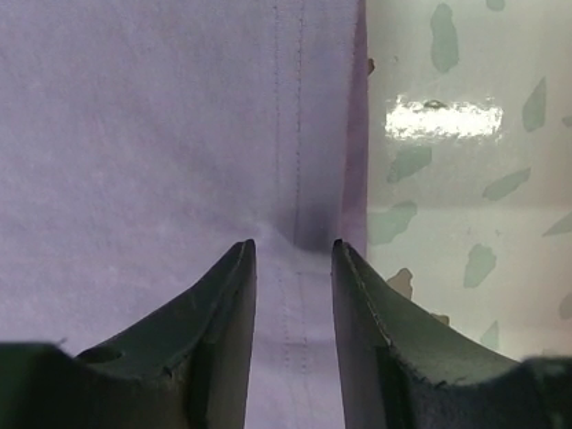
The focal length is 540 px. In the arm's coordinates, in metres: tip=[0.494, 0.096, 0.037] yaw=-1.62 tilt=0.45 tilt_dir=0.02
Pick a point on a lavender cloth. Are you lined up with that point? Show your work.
Lavender cloth: at (63, 143)
Spot straight below the gripper: (294, 217)
Error right in the picture ~ -0.069 m
Error up in the picture ~ 0.023 m
Picture right, in the arm's axes = (cos(yaw), sin(yaw)) = (cos(-1.62), sin(-1.62)) = (-0.049, -0.999)
Picture up, in the arm's axes = (-sin(yaw), cos(yaw)) = (0.999, -0.049)
Move = error right * picture right + error up * picture up = -0.069 * (-0.049, -0.999) + 0.023 * (0.999, -0.049) = (0.026, 0.068) m
Target = tip + move = (0.494, 0.096) + (0.026, 0.068) = (0.520, 0.164) m
Length of the move = sqrt(0.026**2 + 0.068**2) = 0.073 m
Lined up (within 0.02 m)? 0.073 >= 0.02, so no
